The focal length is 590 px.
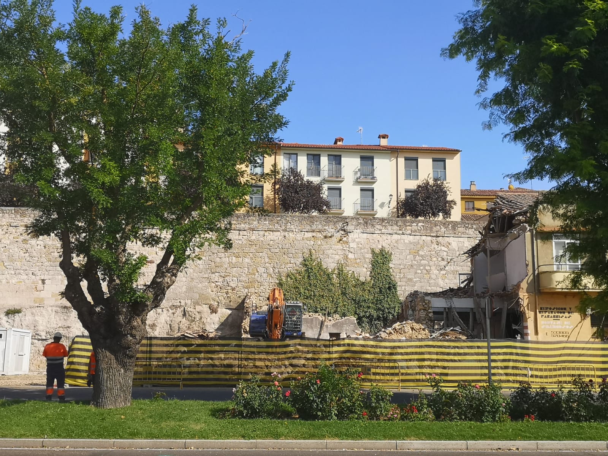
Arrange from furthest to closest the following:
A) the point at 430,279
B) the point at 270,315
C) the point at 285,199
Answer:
the point at 285,199 → the point at 430,279 → the point at 270,315

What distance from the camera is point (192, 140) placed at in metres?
12.3

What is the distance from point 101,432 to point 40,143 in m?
5.63

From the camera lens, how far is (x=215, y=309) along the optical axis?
26172mm

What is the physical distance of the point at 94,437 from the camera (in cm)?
964

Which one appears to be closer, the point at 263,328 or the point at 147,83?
the point at 147,83

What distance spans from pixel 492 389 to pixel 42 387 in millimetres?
11897

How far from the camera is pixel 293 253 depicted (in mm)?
28156

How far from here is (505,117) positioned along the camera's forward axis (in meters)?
12.3

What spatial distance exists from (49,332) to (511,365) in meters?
17.8

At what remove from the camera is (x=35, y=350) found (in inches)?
921

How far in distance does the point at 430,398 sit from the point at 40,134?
29.6ft

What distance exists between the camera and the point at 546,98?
11375mm

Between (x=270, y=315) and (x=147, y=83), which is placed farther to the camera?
(x=270, y=315)

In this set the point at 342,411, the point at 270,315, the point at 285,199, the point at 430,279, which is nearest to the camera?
the point at 342,411

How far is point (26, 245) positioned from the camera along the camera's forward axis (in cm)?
2592

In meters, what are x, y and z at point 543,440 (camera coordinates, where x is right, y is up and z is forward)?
(3.97, -3.52, 9.71)

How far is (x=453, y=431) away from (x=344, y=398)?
2.07 metres

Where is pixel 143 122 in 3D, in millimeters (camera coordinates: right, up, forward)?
(-3195, 2099, 11648)

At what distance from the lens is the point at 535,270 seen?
2166cm

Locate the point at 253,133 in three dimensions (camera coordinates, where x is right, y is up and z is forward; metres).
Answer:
(-1.12, 2.09, 13.01)

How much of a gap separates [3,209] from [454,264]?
69.7 ft
